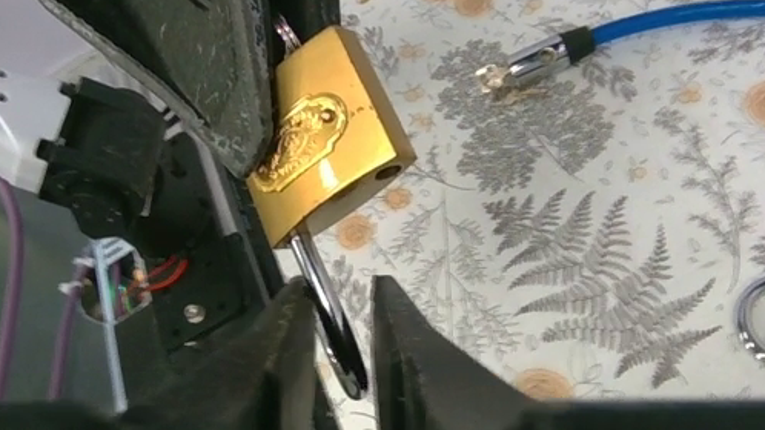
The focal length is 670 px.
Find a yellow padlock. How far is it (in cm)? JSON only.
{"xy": [341, 148], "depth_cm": 12.5}
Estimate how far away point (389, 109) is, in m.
0.13
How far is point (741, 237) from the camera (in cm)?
37.6
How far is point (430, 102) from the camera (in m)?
0.51
